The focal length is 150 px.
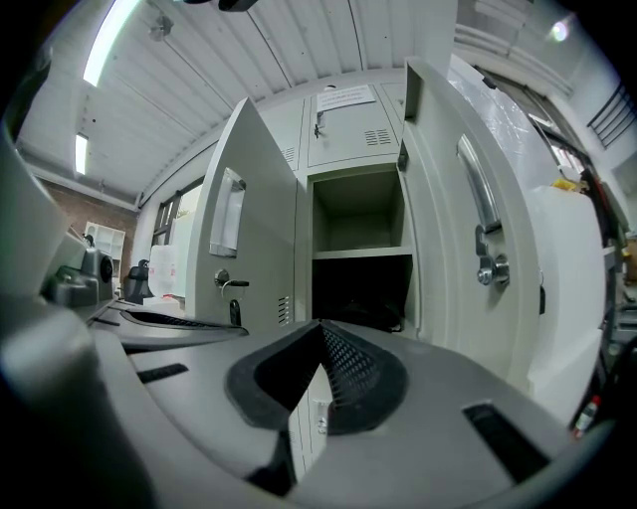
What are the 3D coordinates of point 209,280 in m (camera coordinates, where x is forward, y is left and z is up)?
(0.130, 0.114, -0.032)

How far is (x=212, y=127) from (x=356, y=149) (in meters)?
2.343

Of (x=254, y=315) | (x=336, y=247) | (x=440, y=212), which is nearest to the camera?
(x=440, y=212)

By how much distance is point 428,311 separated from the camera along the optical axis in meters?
0.241

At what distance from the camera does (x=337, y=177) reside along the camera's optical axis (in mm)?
395

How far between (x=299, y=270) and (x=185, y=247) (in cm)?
249.9

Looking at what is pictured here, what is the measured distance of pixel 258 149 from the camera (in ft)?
0.708

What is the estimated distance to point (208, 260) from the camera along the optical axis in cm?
13.1

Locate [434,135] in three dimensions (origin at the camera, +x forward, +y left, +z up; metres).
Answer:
(0.144, -0.151, 0.153)

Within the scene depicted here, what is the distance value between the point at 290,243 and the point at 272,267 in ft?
0.331

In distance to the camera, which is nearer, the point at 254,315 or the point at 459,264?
the point at 459,264

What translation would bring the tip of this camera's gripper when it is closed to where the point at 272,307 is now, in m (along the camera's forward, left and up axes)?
(0.147, 0.082, -0.053)

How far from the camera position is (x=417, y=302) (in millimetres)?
268

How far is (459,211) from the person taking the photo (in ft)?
0.430

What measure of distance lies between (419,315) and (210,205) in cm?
38.9

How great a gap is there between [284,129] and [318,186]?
0.289 metres

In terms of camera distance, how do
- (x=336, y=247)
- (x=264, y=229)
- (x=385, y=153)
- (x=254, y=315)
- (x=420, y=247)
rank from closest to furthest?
1. (x=254, y=315)
2. (x=264, y=229)
3. (x=420, y=247)
4. (x=385, y=153)
5. (x=336, y=247)

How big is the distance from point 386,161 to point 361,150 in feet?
0.254

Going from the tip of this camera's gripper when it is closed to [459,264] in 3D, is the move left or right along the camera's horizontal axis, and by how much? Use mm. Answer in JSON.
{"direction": "right", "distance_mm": 167}

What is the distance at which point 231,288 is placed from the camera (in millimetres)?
160

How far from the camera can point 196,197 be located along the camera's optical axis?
1983 mm

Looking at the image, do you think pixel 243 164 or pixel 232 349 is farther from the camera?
pixel 243 164

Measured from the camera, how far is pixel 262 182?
0.772ft

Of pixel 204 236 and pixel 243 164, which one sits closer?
pixel 204 236

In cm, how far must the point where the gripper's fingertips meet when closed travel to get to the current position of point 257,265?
14.9

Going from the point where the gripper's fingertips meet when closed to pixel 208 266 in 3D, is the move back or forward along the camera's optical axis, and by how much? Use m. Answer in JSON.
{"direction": "forward", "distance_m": 0.024}

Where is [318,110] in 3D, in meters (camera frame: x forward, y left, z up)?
(0.444, 0.014, 0.518)
